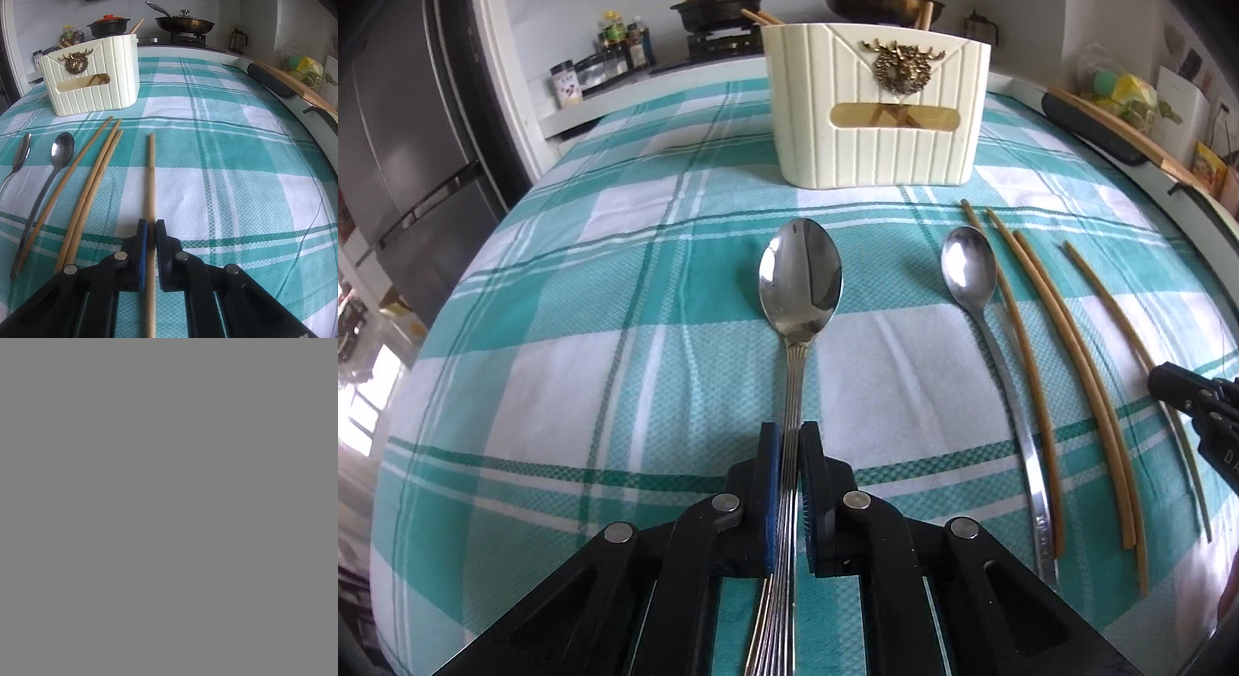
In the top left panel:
**From where this photo was taken, how far away is the checked tabletop located at (233, 156) in mm?**
187 millimeters

**Compare the spot at pixel (101, 249) with the cream ribbed holder located at (92, 85): which one is closer to the camera?**
the spot at pixel (101, 249)

**What's the depth to the spot at pixel (175, 190) in mm?**
151 millimeters

**I want to know how far the spot at pixel (37, 88) is from the camera. Give it in mm.**
429 millimeters

